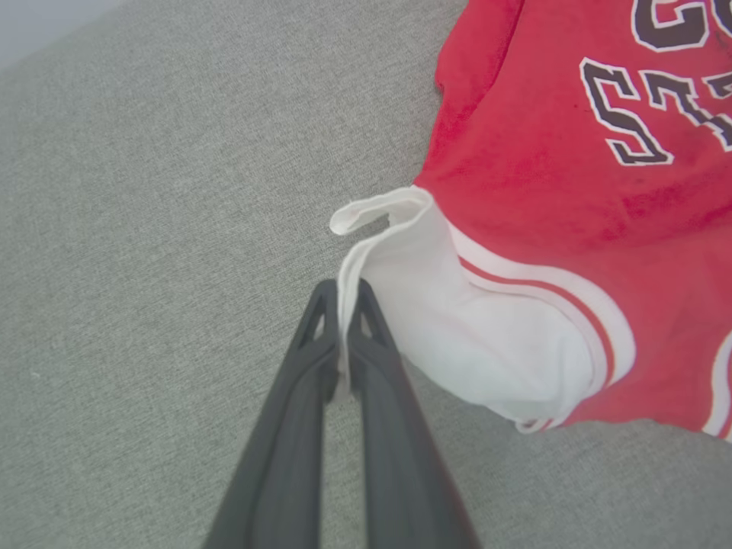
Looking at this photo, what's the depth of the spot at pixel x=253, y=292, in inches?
7.3 inches
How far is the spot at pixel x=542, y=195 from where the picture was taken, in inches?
6.9 inches
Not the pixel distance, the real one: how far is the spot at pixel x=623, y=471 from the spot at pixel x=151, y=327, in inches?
9.0 inches
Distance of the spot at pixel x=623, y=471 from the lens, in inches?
6.3 inches
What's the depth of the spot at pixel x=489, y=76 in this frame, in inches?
7.7 inches
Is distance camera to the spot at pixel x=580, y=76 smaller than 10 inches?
yes
